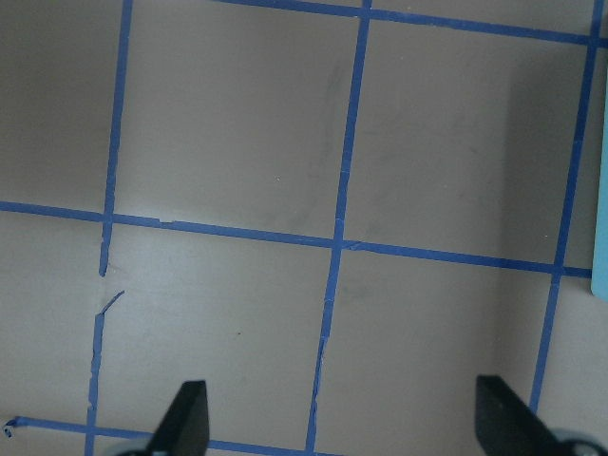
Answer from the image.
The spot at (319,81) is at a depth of 0.46 m.
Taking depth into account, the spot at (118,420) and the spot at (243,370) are 0.15 m apart.
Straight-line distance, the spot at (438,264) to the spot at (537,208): 0.12 m.
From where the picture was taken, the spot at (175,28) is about 0.45 m away.
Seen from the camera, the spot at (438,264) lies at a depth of 0.47 m.
